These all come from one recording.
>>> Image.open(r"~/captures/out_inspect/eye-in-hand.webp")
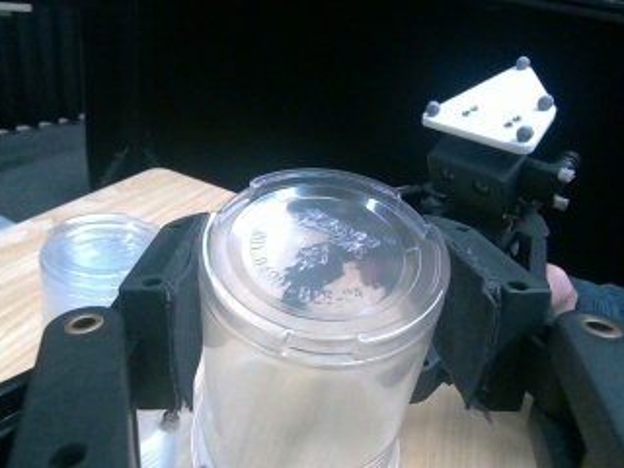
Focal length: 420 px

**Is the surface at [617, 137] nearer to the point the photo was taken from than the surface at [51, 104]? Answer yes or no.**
yes

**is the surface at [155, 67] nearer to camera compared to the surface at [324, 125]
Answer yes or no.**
no

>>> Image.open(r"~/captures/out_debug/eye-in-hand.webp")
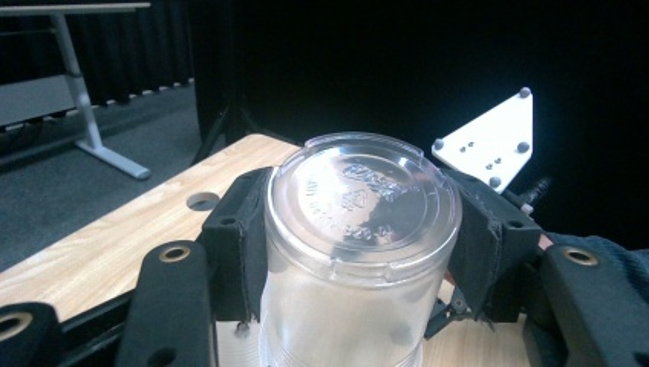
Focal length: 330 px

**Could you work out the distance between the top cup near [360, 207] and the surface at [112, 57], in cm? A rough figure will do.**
about 238cm

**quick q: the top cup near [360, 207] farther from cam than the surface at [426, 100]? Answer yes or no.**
no

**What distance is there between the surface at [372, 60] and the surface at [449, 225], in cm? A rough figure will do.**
about 109cm

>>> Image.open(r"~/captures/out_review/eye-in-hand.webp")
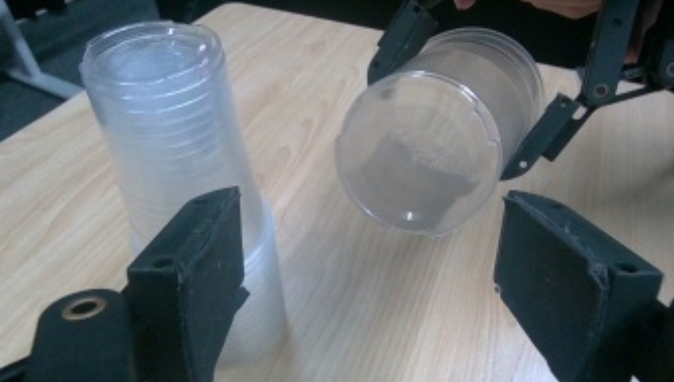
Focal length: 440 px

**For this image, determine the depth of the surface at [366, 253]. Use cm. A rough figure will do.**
about 32cm

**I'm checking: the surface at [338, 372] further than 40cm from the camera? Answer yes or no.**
no

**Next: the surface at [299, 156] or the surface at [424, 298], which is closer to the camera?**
the surface at [424, 298]

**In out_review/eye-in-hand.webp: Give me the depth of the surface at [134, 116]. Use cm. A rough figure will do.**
about 15cm

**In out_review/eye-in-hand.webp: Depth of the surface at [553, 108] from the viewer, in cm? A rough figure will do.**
about 16cm

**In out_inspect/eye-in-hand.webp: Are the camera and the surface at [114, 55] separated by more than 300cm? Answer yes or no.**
no

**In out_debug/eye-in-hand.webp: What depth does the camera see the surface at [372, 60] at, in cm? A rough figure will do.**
about 108cm

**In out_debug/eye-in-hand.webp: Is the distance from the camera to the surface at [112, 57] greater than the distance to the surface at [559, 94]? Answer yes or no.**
yes

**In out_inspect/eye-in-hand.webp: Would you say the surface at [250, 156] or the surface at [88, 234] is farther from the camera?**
the surface at [250, 156]

